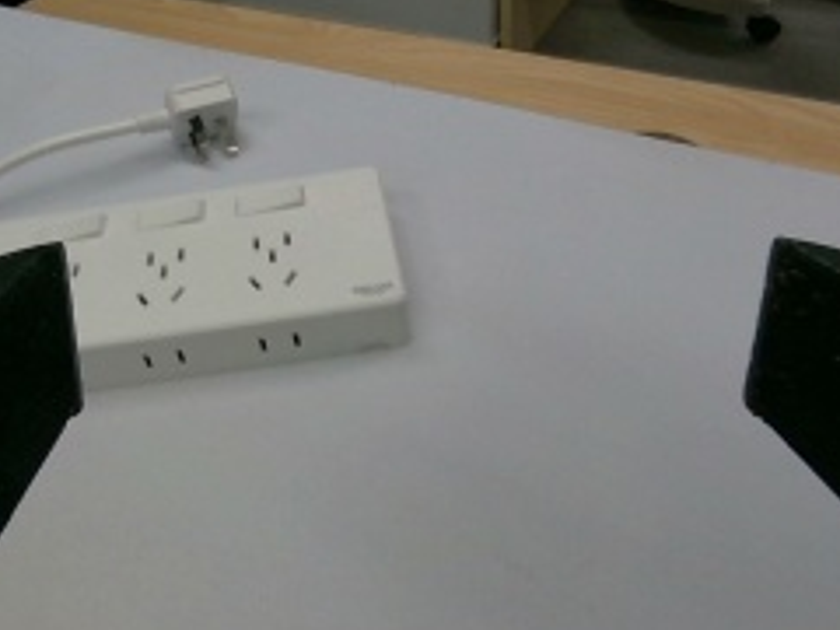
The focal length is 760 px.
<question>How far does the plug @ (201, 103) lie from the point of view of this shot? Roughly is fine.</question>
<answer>Roughly 15 in.</answer>
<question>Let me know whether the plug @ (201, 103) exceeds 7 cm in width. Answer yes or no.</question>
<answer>No.</answer>
